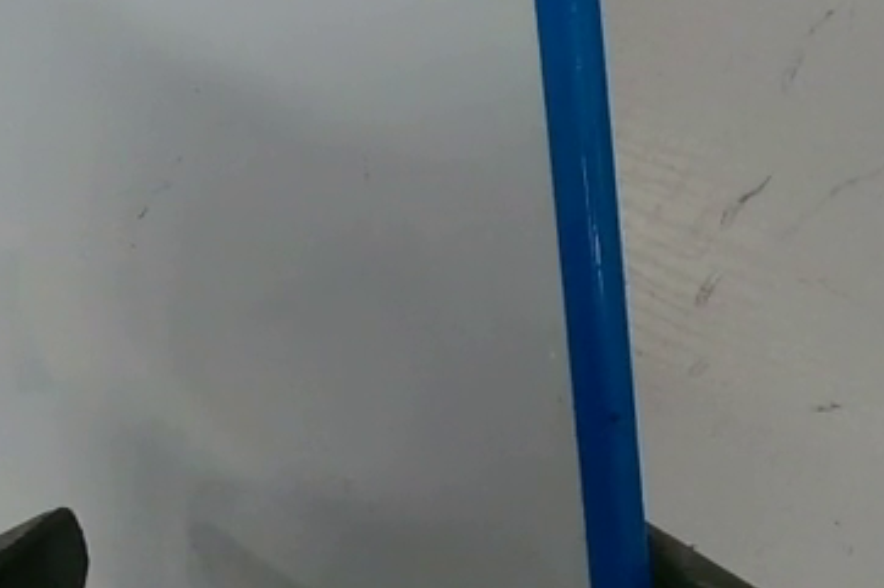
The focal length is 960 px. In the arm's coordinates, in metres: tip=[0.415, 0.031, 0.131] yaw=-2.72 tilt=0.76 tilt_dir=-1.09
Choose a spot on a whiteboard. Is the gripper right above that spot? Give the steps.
Whiteboard: at (211, 167)
Going straight down, the gripper lands at: (341, 537)
Error right in the picture ~ -0.020 m
Error up in the picture ~ 0.057 m
Picture right, in the arm's axes = (cos(yaw), sin(yaw)) = (cos(-2.72), sin(-2.72)) = (-0.912, -0.409)
Picture up, in the arm's axes = (-sin(yaw), cos(yaw)) = (0.409, -0.912)
Move = error right * picture right + error up * picture up = -0.020 * (-0.912, -0.409) + 0.057 * (0.409, -0.912) = (0.042, -0.044) m
Goal = tip + move = (0.415, 0.031) + (0.042, -0.044) = (0.457, -0.013) m
Distance to move = sqrt(0.042**2 + (-0.044)**2) = 0.061 m
Lined up (within 0.02 m)? 0.061 >= 0.02, so no
